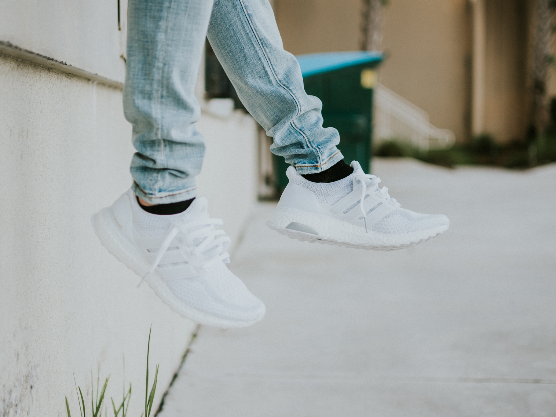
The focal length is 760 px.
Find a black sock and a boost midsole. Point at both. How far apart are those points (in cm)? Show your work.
Black sock: at (167, 207), depth ~ 109.2 cm
Boost midsole: at (347, 228), depth ~ 125.3 cm
Offset in the image plane ~ 28.4 cm
Depth offset = 125.3 - 109.2 = 16.1 cm
Straight-line distance = sqrt(offset in the image plane**2 + depth offset**2) = sqrt(28.4**2 + 16.1**2) = 32.6 cm
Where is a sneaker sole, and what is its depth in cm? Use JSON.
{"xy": [344, 243], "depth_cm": 125.3}
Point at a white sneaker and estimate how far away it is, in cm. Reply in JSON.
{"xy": [351, 214], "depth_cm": 125.3}
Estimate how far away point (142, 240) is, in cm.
110.1
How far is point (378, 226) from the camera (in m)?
1.257
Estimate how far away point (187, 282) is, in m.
1.100
